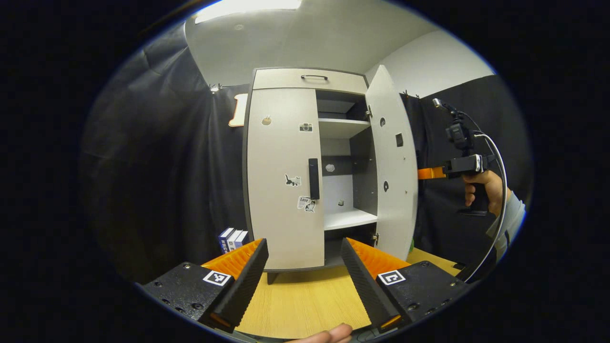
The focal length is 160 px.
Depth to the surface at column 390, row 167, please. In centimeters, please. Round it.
Looks like 44 centimetres.
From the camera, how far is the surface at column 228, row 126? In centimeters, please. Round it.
The surface at column 228, row 126 sits about 90 centimetres away.
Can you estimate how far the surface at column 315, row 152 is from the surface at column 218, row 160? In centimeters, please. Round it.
Roughly 71 centimetres in a straight line.
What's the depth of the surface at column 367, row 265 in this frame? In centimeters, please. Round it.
Approximately 9 centimetres.
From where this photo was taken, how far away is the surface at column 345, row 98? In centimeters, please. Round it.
Somewhere near 60 centimetres.
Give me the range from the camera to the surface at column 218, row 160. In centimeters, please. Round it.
That's 88 centimetres.
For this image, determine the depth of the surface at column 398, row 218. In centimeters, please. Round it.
It's roughly 38 centimetres from the lens.
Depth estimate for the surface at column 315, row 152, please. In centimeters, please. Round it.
50 centimetres or so.
